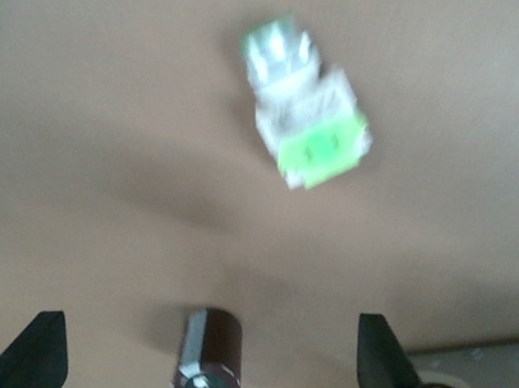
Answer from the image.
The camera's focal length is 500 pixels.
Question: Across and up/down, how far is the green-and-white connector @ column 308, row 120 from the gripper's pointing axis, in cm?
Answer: 3.5 right, then 7.3 up

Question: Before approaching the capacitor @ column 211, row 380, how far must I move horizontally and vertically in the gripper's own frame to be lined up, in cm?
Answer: 0.3 left, then 3.7 down

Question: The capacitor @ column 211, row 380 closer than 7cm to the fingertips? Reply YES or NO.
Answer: YES

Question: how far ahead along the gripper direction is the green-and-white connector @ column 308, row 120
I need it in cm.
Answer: 3.0

